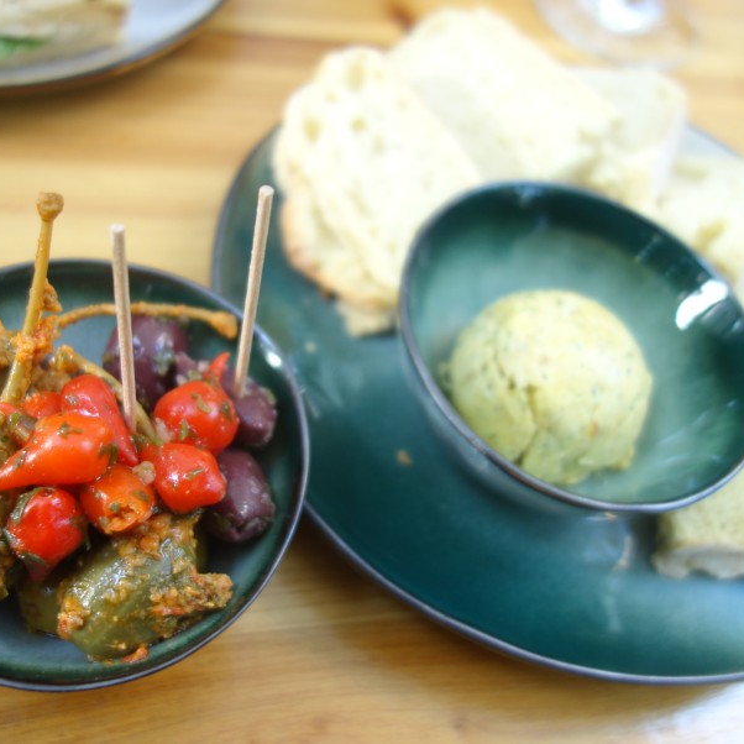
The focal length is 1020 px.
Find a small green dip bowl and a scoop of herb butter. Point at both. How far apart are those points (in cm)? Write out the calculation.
Small green dip bowl: pixel (624, 286), depth ≈ 30.6 cm
Scoop of herb butter: pixel (550, 384), depth ≈ 26.3 cm
Difference in the image plane ≈ 4.3 cm
Depth difference = 30.6 - 26.3 = 4.3 cm
Distance = sqrt(difference in the image plane^2 + depth difference^2) = sqrt(4.3^2 + 4.3^2) = 6.1 cm
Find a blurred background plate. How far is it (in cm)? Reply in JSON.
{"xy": [504, 540], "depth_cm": 25.8}
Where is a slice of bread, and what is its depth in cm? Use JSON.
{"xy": [361, 178], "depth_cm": 30.8}
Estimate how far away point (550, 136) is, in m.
0.326
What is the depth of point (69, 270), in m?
0.233
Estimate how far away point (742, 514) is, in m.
0.267
